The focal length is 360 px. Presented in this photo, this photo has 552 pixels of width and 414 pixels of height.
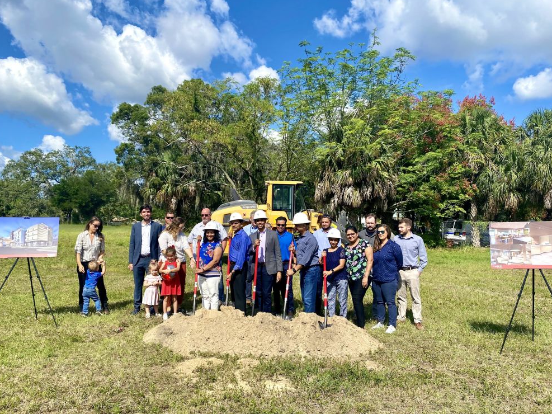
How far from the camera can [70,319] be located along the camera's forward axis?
248 inches

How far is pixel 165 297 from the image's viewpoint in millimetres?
6388

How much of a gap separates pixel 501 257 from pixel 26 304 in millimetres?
8808

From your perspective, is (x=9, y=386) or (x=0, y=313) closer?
(x=9, y=386)

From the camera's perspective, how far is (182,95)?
24.6 meters

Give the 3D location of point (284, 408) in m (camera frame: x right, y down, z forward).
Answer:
(0.08, 2.02, 3.57)

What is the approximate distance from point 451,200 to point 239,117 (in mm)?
14436

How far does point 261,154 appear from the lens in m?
24.1

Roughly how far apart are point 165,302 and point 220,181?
19.0 meters

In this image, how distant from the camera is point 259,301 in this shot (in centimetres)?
619

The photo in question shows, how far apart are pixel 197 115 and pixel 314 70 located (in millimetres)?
8985

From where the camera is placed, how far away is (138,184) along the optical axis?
1223 inches

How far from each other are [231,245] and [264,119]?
18.1m

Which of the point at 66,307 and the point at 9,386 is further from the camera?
the point at 66,307

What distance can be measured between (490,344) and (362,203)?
41.5 ft

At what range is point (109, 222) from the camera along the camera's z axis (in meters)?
47.3

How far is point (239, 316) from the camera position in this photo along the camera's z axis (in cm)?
535

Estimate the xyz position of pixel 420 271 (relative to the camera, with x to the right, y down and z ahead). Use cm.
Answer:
(242, 108, 598)

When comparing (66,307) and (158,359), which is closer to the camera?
(158,359)

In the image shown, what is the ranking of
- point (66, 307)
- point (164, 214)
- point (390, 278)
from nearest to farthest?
point (390, 278), point (66, 307), point (164, 214)

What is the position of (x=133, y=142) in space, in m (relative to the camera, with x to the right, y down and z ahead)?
(-12.83, -5.76, 32.39)

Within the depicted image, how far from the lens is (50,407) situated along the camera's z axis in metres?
3.54

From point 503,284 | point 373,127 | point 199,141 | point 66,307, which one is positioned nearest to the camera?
point 66,307
